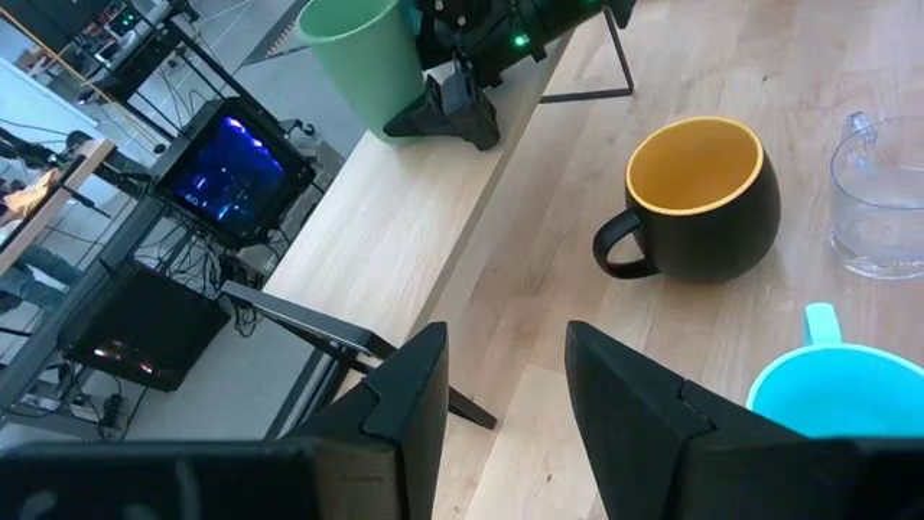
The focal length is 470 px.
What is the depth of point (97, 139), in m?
2.161
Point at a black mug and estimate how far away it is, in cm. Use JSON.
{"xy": [700, 215], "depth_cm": 29.8}
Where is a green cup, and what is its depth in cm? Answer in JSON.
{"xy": [357, 33], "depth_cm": 33.6}
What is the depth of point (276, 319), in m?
0.392
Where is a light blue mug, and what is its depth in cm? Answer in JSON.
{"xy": [839, 389], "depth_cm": 25.8}
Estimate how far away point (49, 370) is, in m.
2.196
